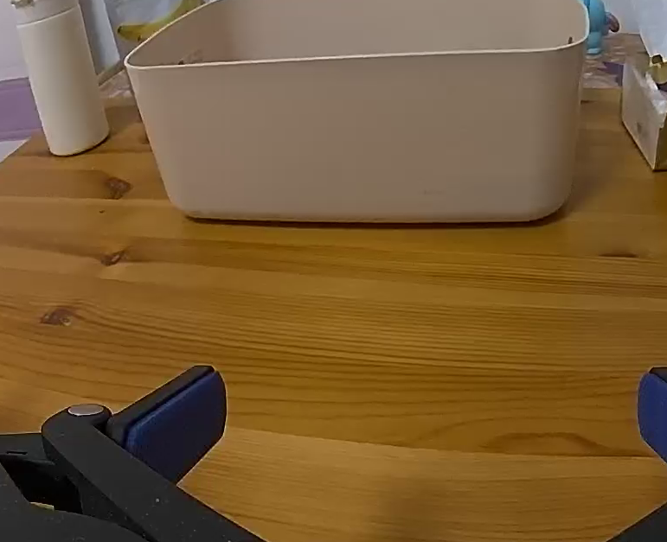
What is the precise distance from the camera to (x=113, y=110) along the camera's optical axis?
66.4 centimetres

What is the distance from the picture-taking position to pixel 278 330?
0.34m

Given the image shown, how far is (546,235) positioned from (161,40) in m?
0.30

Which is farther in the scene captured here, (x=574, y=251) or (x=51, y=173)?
(x=51, y=173)

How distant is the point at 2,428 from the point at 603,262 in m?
0.35

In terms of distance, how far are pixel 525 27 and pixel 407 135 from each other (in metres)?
0.20

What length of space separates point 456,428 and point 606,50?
0.53 m

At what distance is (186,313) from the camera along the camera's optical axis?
366 mm

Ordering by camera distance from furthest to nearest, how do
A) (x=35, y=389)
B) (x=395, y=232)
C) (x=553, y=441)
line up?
1. (x=395, y=232)
2. (x=35, y=389)
3. (x=553, y=441)

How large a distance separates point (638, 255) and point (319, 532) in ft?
0.79

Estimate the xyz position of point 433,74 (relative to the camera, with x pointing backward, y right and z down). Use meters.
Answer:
(-0.323, 0.051, -0.102)

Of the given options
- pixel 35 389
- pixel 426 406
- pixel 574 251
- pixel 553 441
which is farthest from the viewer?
pixel 574 251

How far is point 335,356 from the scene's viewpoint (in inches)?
12.65

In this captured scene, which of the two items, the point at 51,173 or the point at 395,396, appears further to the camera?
the point at 51,173

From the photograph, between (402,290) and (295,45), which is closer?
(402,290)

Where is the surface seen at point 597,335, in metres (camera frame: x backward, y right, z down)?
(-0.303, 0.131, 0.034)

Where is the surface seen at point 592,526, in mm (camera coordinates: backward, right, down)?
(-221, 95, 100)

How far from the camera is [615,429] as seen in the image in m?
0.26

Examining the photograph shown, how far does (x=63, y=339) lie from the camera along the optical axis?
361mm

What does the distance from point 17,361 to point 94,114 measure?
0.30m

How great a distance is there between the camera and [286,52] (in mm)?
537

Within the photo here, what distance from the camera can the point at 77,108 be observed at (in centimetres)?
55.9

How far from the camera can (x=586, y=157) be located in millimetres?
448
